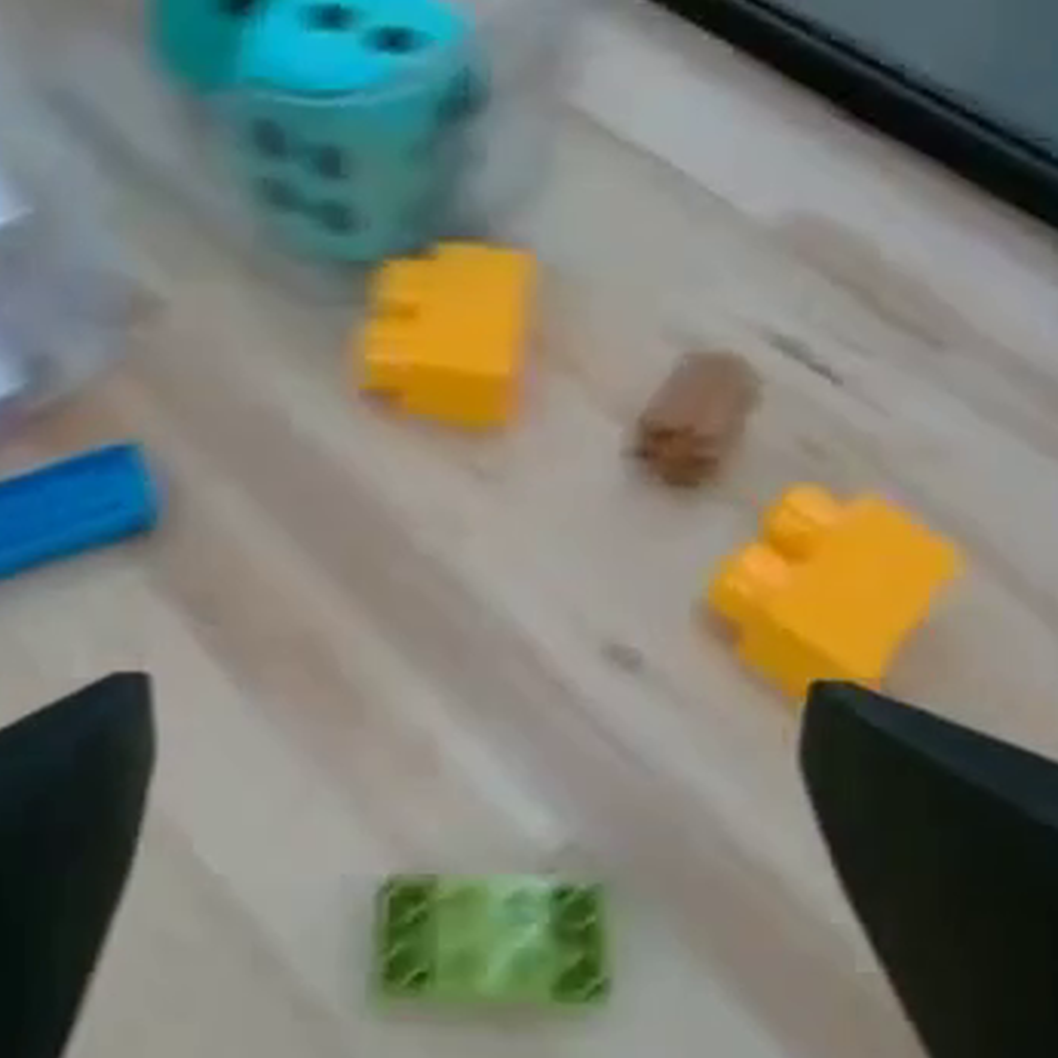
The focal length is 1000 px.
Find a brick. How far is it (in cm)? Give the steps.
Position in the image: (489, 933)
Opposite edges: (375, 941), (608, 941)
Size in the image = 608 - 375 = 233 px
True size ≈ 6.4 cm
Distance from the camera = focal length * true size / size in the image = 1000 * 6.4 / 233 = 27.5 cm
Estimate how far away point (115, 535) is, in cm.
35.2
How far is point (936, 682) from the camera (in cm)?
33.3
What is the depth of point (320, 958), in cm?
28.7
